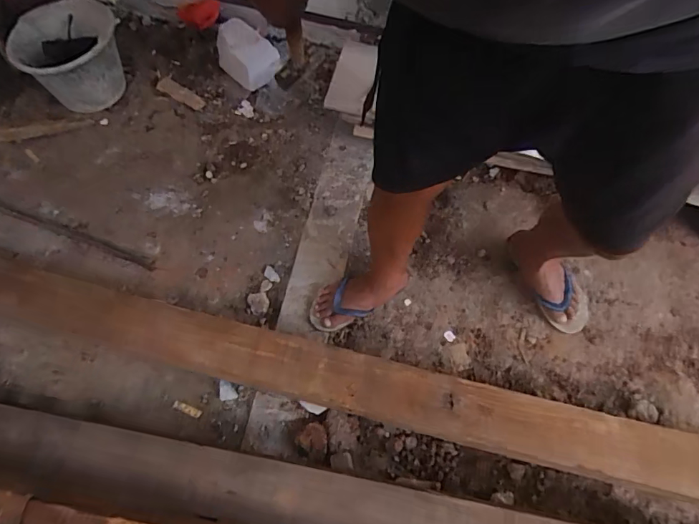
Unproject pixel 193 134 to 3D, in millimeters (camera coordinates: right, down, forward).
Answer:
(-474, -386, 1420)

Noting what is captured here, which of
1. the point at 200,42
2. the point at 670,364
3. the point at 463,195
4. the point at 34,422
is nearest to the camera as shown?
the point at 34,422

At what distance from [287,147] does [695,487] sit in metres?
1.254

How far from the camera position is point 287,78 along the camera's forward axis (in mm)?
981

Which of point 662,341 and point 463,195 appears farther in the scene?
point 463,195

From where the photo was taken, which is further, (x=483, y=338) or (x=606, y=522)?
(x=483, y=338)

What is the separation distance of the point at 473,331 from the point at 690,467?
48.4 cm

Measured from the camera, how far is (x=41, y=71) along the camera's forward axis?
1.270 metres

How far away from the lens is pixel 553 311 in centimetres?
116.9

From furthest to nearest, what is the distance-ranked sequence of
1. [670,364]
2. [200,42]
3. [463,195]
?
[200,42], [463,195], [670,364]

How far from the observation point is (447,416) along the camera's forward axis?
3.247 ft

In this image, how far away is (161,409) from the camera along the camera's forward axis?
1074 mm

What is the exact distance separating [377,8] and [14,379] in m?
1.413

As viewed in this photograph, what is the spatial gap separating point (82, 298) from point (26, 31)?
822 millimetres

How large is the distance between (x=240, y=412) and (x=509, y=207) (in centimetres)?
89.6

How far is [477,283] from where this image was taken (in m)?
1.239

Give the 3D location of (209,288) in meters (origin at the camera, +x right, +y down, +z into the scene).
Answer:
(-0.359, 0.069, 1.198)

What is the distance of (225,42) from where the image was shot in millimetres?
1515

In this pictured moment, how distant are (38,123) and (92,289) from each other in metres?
0.613

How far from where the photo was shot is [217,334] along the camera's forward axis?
108.6cm

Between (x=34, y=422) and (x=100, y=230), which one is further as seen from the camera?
(x=100, y=230)

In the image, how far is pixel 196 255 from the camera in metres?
1.236

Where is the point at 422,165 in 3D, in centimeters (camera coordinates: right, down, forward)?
(10.0, -13.4, 66.3)
